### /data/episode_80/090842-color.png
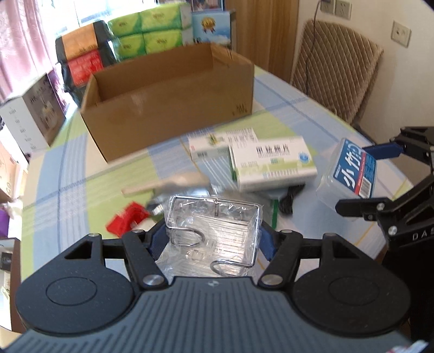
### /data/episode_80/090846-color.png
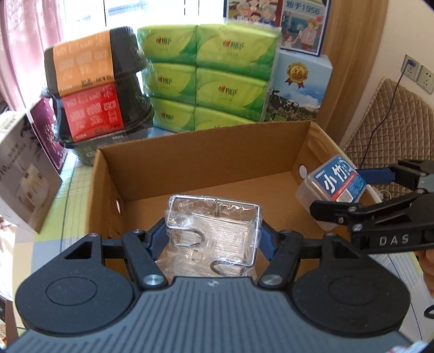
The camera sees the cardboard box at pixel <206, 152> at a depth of 29 centimetres.
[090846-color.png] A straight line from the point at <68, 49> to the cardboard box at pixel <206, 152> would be 28 centimetres long.
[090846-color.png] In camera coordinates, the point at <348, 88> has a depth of 65 centimetres.
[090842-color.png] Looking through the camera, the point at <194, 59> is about 49 centimetres away.
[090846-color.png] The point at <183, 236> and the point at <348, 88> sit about 87 centimetres from each other.
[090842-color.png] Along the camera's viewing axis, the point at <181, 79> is 32 centimetres out.
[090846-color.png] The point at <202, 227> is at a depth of 13 centimetres.
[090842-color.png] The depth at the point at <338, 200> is 16 centimetres.
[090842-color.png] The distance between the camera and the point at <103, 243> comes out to 9 centimetres.
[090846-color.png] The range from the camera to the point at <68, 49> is 21 centimetres.
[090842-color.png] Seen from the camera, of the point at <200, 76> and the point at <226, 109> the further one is the point at <226, 109>.
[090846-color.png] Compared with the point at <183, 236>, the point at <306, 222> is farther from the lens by 19 centimetres.
